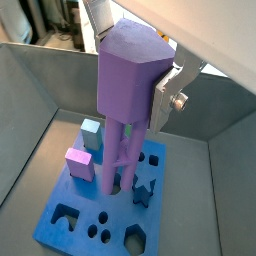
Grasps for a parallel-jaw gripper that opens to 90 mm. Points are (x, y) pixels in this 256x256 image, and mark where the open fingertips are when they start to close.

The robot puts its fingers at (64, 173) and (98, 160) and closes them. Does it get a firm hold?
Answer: Yes

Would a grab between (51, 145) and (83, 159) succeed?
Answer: No

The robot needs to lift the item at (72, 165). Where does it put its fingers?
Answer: [[75, 185], [87, 150]]

